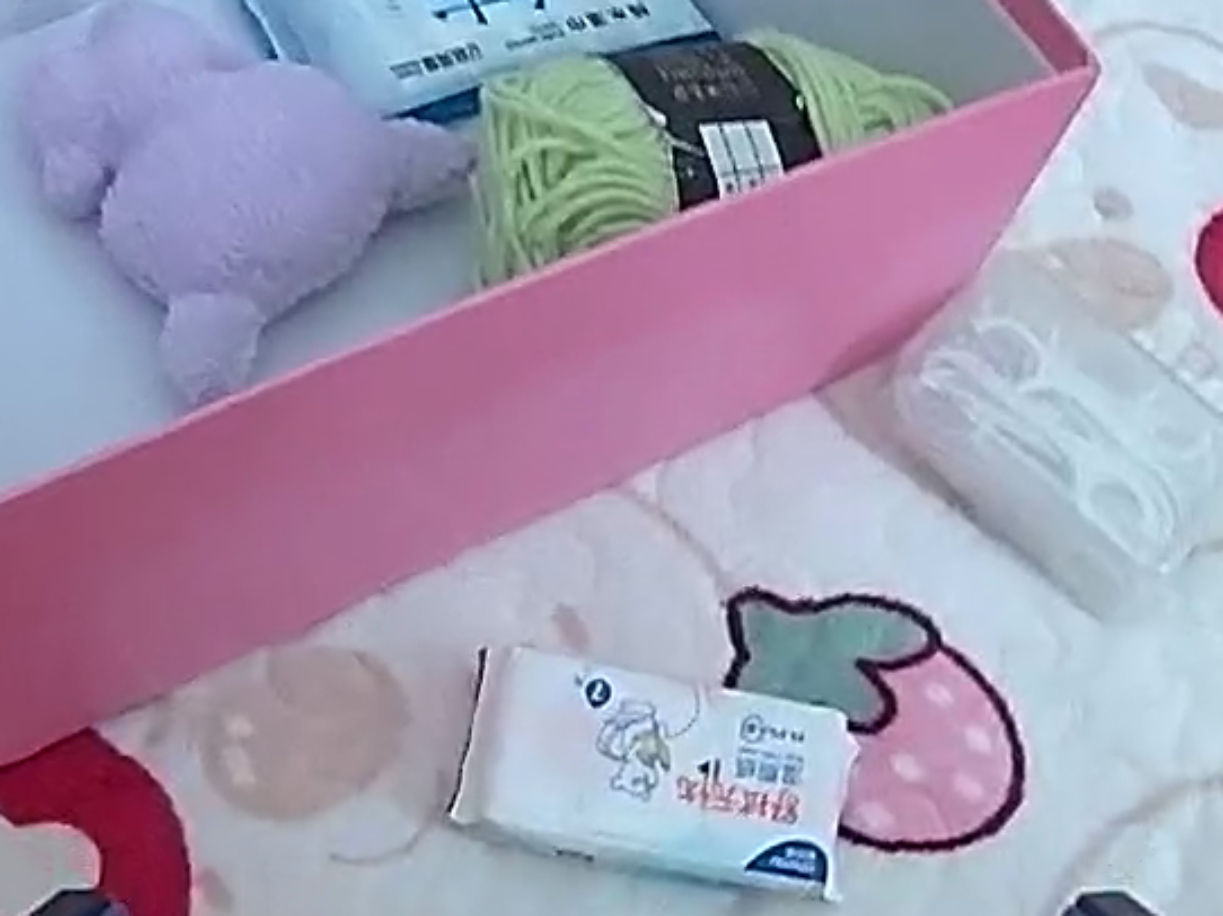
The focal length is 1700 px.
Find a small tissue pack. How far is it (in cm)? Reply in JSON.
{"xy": [653, 765], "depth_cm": 37.1}
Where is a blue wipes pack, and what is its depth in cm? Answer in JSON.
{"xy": [452, 1], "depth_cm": 46.1}
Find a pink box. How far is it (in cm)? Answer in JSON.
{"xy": [470, 418], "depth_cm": 34.0}
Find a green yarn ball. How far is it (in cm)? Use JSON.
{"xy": [562, 172], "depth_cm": 37.5}
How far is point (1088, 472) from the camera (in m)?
0.419
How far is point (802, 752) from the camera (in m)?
0.378
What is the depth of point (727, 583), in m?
0.415
